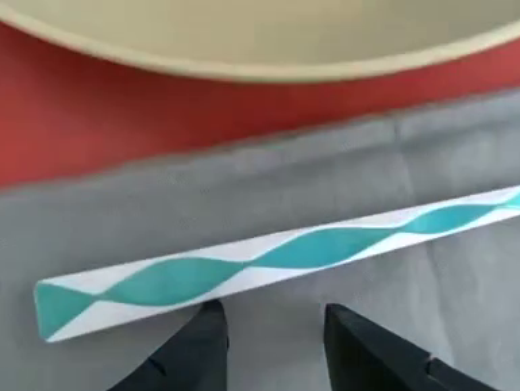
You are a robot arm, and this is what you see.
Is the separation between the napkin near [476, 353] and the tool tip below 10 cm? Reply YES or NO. YES
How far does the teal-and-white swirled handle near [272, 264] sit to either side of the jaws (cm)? left: 0.2 cm
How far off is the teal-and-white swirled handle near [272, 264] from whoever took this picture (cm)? 10.8 cm
